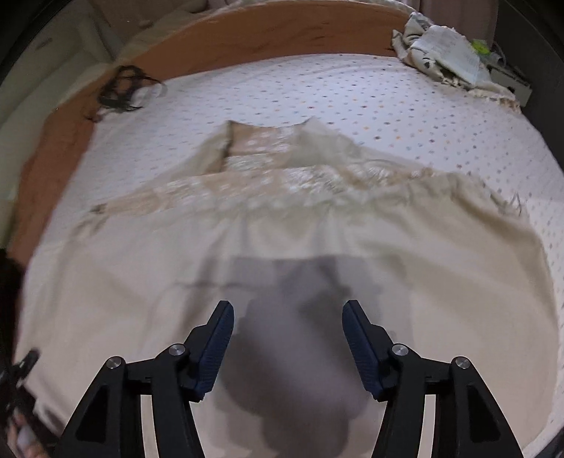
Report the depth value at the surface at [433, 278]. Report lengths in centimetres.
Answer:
16.2 centimeters from the camera.
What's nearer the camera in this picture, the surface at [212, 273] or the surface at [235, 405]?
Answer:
The surface at [235, 405].
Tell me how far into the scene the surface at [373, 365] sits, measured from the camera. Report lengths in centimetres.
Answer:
Looks like 6.9 centimeters.
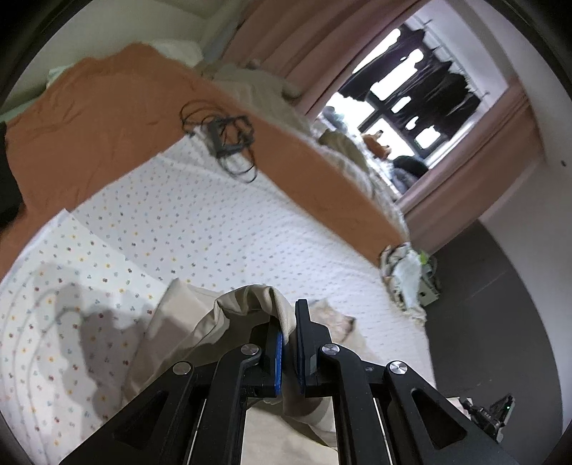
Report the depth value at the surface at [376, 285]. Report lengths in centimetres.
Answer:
74.3 centimeters from the camera.
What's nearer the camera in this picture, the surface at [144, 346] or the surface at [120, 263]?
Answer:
The surface at [144, 346].
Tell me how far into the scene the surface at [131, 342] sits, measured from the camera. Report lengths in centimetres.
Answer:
Looks like 21.2 centimeters.
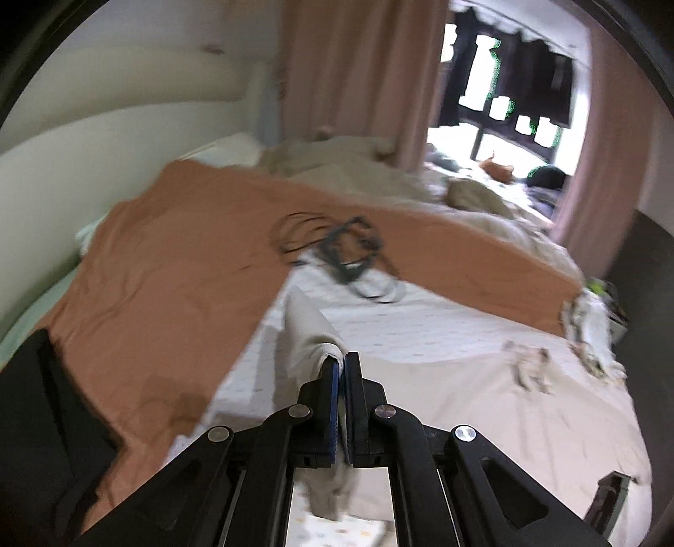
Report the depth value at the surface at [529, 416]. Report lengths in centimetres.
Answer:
36.6 centimeters from the camera.
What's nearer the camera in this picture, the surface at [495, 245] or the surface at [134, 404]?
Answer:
The surface at [134, 404].
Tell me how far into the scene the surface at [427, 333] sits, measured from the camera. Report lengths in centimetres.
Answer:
Looks like 52.1 centimeters.
